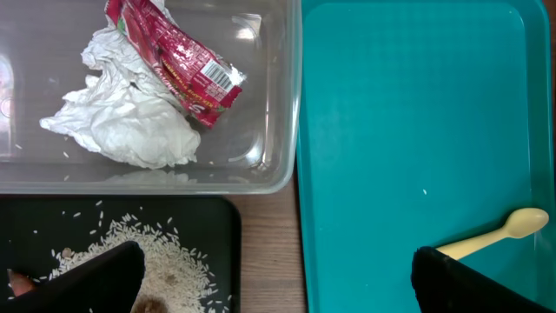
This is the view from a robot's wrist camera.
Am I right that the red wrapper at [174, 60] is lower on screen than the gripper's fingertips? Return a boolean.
False.
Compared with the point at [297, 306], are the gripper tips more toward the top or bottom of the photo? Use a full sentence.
The gripper tips are closer to the top edge than the point at [297, 306].
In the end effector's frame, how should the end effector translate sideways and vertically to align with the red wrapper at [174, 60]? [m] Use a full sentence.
The gripper should go 0.090 m to the left and 0.041 m up.
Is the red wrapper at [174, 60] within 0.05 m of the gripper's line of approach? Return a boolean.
false
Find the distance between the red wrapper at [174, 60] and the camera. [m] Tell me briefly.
Maybe 0.243 m.
